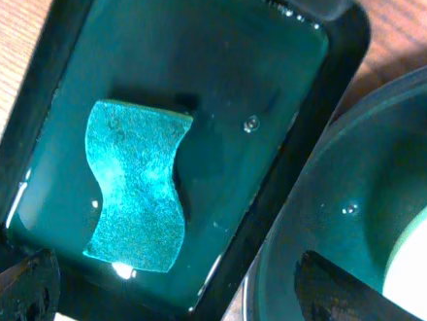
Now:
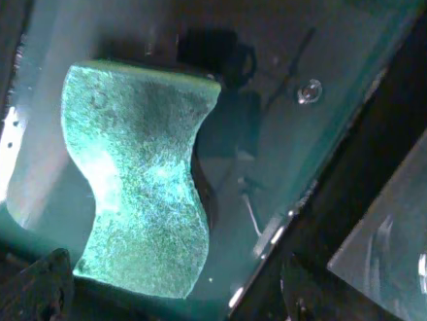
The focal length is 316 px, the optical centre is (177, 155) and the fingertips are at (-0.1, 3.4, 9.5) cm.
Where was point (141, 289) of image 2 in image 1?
[134, 264]
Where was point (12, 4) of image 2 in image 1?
[58, 61]
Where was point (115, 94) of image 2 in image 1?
[125, 120]
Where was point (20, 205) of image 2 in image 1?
[37, 209]
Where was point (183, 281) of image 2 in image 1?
[166, 258]
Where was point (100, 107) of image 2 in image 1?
[114, 128]
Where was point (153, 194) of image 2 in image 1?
[146, 190]
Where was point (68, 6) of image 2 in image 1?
[93, 63]
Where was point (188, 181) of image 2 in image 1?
[171, 183]
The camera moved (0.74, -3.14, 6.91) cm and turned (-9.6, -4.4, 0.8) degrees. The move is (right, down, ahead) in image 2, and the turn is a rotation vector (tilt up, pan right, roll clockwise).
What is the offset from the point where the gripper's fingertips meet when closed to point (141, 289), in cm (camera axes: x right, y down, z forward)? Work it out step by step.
In image 1: (134, 264)
Lens distortion: small
With the camera's turn undone = (134, 264) rotated by (9.6, 4.4, -0.8) degrees = (161, 207)
Shift in y = 207 − 289 = -82 px
Pixels from centre = 207 − 155 = 52 px
Depth = (focal length × move down − pixels from centre × move ahead) ÷ shift = (316 × (-3.14) − 52 × 6.91) ÷ (-82) = (-992.24 − 359.32) ÷ (-82) = -1351.56 ÷ (-82) = 16.5 cm
Right of the camera = (x − centre x) × depth ÷ focal length = (141 − 177) × 16.5 ÷ 316 = -1.9 cm
Down from the camera = (y − centre y) × depth ÷ focal length = (289 − 155) × 16.5 ÷ 316 = 7.0 cm
From the fingertips = (right, down, depth) − fingertips = (-1.9, 7.0, 16.5) − (-0.1, 3.4, 9.5) = (-1.8, 3.6, 7.0) cm
Would closing now pinch that exact spot? no
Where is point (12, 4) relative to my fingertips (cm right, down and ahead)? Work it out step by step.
In image 1: (58, 61)
Lens distortion: small
With the camera's turn undone = (58, 61) rotated by (9.6, 4.4, -0.8) degrees = (76, 5)
Shift in x = 76 − 12 = 64 px
Pixels from centre = 76 − 177 = -101 px
Depth = (focal length × move right − pixels from centre × move ahead) ÷ shift = (316 × 0.74 − (-101) × 6.91) ÷ 64 = (233.84 − (-697.91)) ÷ 64 = 931.75 ÷ 64 = 14.6 cm
Right of the camera = (x − centre x) × depth ÷ focal length = (12 − 177) × 14.6 ÷ 316 = -7.6 cm
Down from the camera = (y − centre y) × depth ÷ focal length = (4 − 155) × 14.6 ÷ 316 = -7.0 cm
From the fingertips = (right, down, depth) − fingertips = (-7.6, -7.0, 14.6) − (-0.1, 3.4, 9.5) = (-7.5, -10.4, 5.1) cm
Would closing now pinch that exact spot? no
